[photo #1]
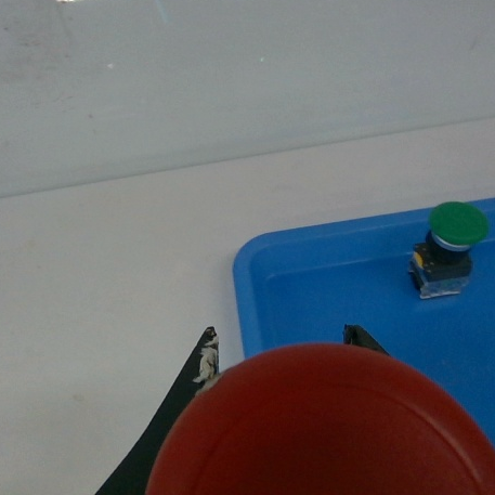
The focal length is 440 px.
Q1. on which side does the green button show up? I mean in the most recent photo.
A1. Right.

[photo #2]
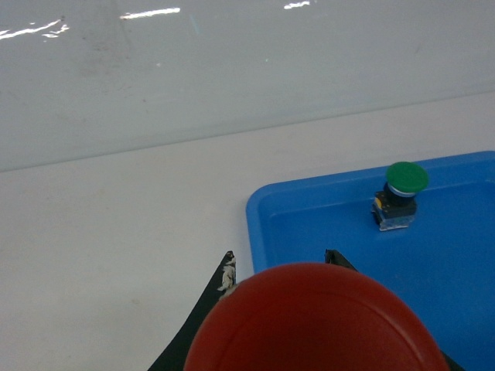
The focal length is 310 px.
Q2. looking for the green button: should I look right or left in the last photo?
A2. Right.

